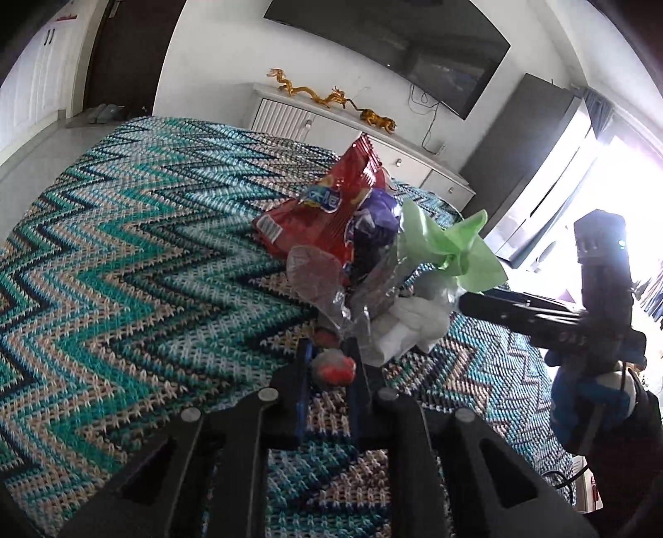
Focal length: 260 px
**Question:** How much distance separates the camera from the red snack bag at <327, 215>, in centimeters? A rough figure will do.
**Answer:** 14 centimeters.

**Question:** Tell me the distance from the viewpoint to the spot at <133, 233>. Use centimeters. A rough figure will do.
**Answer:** 13 centimeters.

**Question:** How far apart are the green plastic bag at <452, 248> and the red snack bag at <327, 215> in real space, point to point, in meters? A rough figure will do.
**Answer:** 0.09 meters.

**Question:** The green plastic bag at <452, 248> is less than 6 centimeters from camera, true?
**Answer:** No.

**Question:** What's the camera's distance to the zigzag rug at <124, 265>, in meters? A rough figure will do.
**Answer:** 0.11 meters.

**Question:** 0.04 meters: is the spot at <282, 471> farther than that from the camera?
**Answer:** Yes.

